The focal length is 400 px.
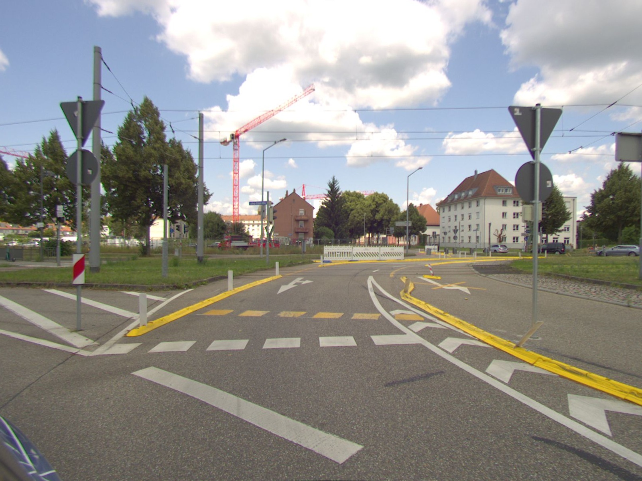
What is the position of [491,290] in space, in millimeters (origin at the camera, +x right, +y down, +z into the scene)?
(4513, 1273, 10482)

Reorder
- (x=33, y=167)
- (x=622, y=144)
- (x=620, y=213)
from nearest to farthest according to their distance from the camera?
(x=622, y=144), (x=33, y=167), (x=620, y=213)

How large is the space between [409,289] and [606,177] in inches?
2281

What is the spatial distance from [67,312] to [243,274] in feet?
30.4

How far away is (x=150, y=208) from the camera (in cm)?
3896

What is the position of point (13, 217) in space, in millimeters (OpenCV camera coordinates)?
(-31062, -2206, 41385)

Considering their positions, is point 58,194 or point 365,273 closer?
point 365,273

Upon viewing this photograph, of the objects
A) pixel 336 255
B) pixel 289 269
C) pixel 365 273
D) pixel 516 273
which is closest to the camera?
pixel 516 273

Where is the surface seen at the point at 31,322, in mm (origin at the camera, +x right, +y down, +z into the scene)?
(-5158, 1414, 7285)

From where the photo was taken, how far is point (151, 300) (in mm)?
9741

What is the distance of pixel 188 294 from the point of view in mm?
10398

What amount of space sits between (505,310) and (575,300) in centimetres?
220

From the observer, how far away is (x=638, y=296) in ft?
27.1

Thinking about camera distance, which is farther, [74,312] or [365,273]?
[365,273]

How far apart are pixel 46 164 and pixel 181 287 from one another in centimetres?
3677

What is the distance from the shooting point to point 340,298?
367 inches

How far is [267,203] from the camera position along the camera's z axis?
73.9 ft

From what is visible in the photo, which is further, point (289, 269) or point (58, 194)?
point (58, 194)

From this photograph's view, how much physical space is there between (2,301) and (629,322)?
13128 millimetres

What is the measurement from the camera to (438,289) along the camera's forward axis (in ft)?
35.2

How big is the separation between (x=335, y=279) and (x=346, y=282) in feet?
3.75

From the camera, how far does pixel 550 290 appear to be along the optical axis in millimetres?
9934

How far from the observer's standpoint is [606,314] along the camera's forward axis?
22.2ft
